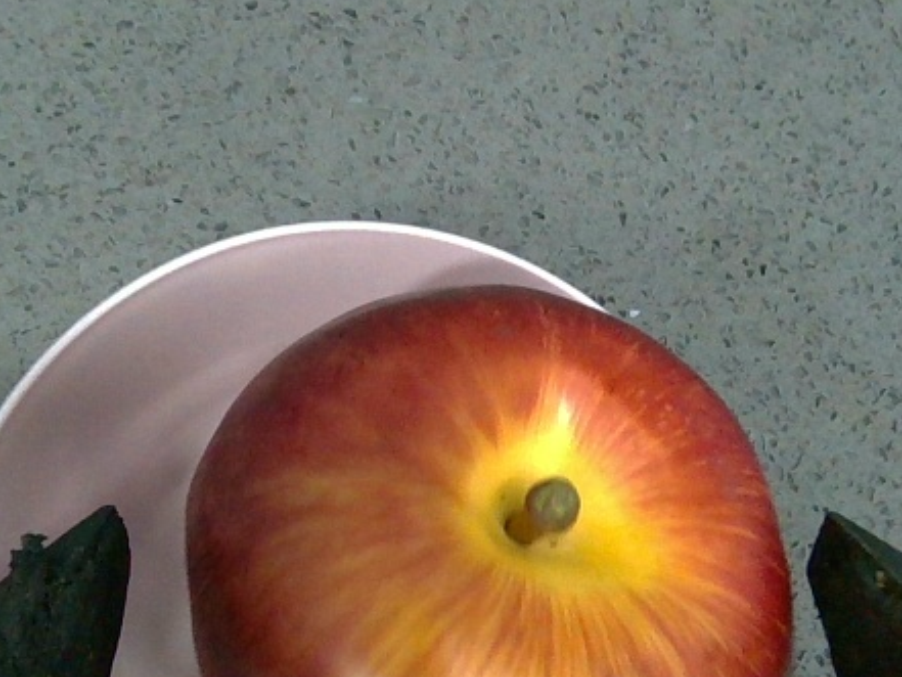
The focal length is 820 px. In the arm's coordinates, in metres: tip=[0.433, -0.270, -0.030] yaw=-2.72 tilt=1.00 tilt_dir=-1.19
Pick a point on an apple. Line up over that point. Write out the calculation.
Apple: at (489, 579)
Spot straight below the gripper: (467, 540)
Error right in the image ≈ -0.001 m
Error up in the image ≈ -0.009 m
Image right, in the arm's axes = (cos(yaw), sin(yaw)) = (cos(-2.72), sin(-2.72)) = (-0.912, -0.409)
Image up, in the arm's axes = (-sin(yaw), cos(yaw)) = (0.409, -0.912)
Move = error right × image right + error up × image up = -0.001 × (-0.912, -0.409) + (-0.009) × (0.409, -0.912) = (-0.003, 0.009) m
Goal = tip + move = (0.433, -0.270) + (-0.003, 0.009) = (0.430, -0.261) m
Length of the move = √((-0.003)² + 0.009²) = 0.009 m
Lined up already (within 0.02 m)? 0.009 < 0.02, so yes
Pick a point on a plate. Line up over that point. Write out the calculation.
Plate: at (111, 420)
Spot straight below the gripper: (467, 540)
Error right in the image ≈ -0.052 m
Error up in the image ≈ 0.024 m
Image right, in the arm's axes = (cos(yaw), sin(yaw)) = (cos(-2.72), sin(-2.72)) = (-0.912, -0.409)
Image up, in the arm's axes = (-sin(yaw), cos(yaw)) = (0.409, -0.912)
Move = error right × image right + error up × image up = -0.052 × (-0.912, -0.409) + 0.024 × (0.409, -0.912) = (0.057, -0.001) m
Goal = tip + move = (0.433, -0.270) + (0.057, -0.001) = (0.490, -0.271) m
Length of the move = √(0.057² + (-0.001)²) = 0.057 m
Lined up already (within 0.02 m)? 0.057 ≥ 0.02, so no
